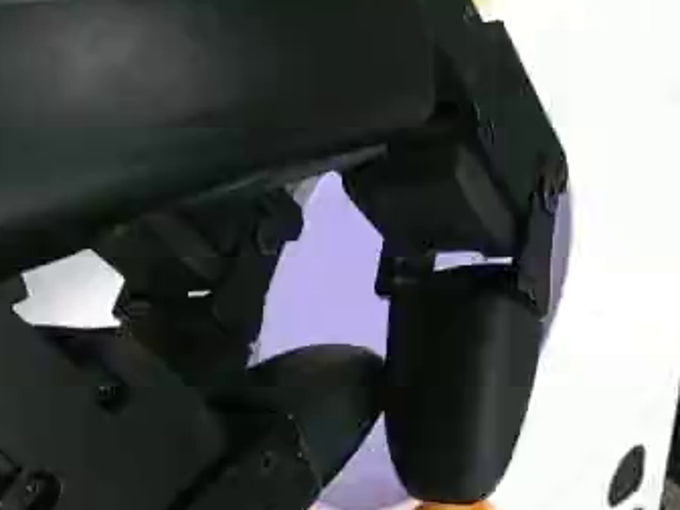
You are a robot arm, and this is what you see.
Question: What's the 3D distance pixel (326, 341) to pixel (531, 13), in centimetres?
Answer: 17.8

Question: Is pixel (630, 504) out past 38 cm from the camera?
Answer: Yes

Question: what is distance of pixel (531, 13) to the camera
(Unit: centimetres)
Answer: 36.8

Question: What depth does the camera see pixel (602, 108) at, in centimetres?
Answer: 43.3

Question: Find the distance between pixel (353, 324) and the camera. (Unit: centimetres)
Answer: 34.0

Question: Could you figure out which of pixel (618, 383) and pixel (674, 434) is farther away?
Answer: pixel (674, 434)

Question: What's the straight distance from pixel (618, 383) over to pixel (630, 504), in centimetres?
Answer: 15.3

